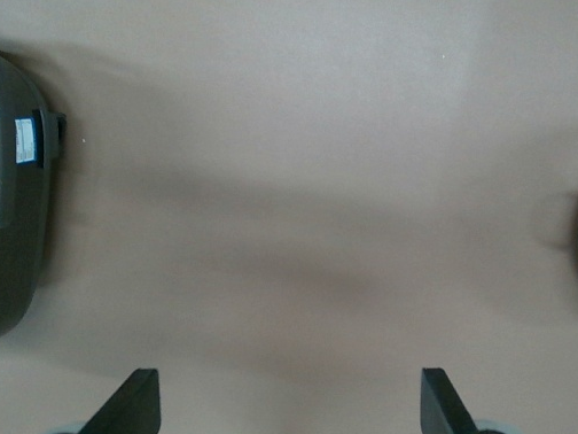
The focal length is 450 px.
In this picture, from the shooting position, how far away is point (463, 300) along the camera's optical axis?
1.834 feet

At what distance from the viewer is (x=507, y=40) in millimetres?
485

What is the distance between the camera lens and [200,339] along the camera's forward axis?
1.989ft

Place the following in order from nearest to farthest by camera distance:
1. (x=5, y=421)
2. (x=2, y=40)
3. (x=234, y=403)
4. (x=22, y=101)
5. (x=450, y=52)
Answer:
(x=22, y=101) < (x=450, y=52) < (x=2, y=40) < (x=234, y=403) < (x=5, y=421)

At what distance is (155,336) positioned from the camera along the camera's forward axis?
0.612 metres

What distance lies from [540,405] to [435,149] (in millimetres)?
382

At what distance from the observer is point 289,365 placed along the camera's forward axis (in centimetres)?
60.3

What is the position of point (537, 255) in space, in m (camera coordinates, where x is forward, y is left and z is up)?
(0.537, -0.312, -0.048)

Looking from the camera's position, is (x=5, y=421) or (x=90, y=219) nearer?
(x=90, y=219)

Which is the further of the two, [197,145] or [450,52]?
[197,145]

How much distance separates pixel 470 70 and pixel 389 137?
120mm

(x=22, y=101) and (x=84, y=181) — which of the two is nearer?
(x=22, y=101)

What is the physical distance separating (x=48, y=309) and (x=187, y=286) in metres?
0.195

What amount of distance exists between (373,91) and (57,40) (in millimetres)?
376

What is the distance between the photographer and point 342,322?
1.908 ft

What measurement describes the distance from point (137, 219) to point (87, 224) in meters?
0.065

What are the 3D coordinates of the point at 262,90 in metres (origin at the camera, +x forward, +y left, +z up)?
(0.525, 0.031, 0.149)

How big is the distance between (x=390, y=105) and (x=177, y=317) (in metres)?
0.386

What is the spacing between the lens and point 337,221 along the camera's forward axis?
0.551 m

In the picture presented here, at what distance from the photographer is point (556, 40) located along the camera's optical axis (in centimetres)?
48.0

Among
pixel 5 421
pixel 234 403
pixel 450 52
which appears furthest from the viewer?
pixel 5 421

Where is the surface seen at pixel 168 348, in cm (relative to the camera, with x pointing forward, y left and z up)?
(61.4, 16.2, -17.7)

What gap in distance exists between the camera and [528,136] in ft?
1.659
